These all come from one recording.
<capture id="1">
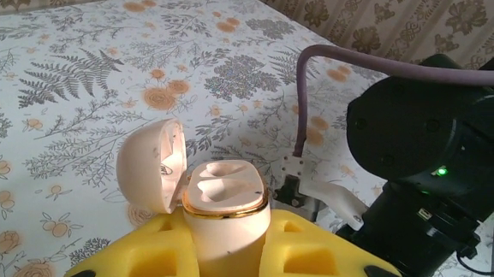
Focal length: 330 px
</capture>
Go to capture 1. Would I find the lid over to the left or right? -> left
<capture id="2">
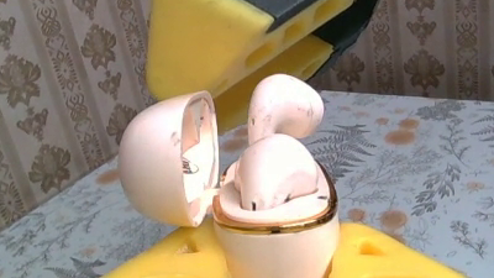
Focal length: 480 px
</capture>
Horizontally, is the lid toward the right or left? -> left
